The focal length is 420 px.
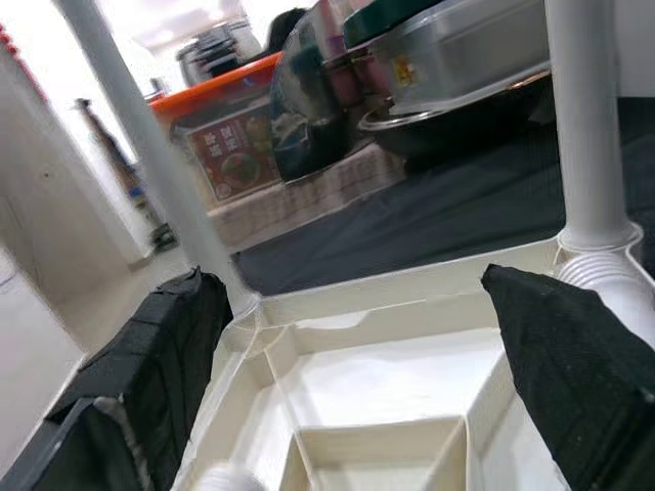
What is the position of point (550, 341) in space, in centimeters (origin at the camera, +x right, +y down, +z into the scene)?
(4.0, 1.8, 7.6)

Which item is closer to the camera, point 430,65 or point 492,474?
point 492,474

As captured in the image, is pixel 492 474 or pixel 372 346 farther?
pixel 372 346

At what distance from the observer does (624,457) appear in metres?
0.060

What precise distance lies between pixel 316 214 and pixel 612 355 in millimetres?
993

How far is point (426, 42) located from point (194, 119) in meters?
0.579

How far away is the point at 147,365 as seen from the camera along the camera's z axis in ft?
0.218

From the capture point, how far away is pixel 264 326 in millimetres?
404

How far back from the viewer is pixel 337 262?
1.677ft

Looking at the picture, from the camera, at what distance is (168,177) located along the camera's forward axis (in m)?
0.376

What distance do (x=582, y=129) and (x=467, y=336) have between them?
0.163 m

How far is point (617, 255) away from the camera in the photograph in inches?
11.32

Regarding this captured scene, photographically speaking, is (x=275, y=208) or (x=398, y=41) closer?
(x=398, y=41)

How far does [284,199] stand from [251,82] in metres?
0.281

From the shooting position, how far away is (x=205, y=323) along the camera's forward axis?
8.9 centimetres

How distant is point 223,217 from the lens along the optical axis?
102.2 centimetres

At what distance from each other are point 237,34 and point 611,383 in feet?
3.865

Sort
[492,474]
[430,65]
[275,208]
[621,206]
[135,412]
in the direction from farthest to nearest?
[275,208], [430,65], [621,206], [492,474], [135,412]

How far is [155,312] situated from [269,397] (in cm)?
27.6

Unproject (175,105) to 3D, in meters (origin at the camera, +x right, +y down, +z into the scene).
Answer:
(-0.363, -0.316, 0.972)

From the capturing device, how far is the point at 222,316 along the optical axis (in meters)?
0.101

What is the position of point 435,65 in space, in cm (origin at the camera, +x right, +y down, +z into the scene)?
(16.3, -27.6, 65.5)

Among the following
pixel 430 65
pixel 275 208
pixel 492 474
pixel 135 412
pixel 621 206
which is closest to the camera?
pixel 135 412
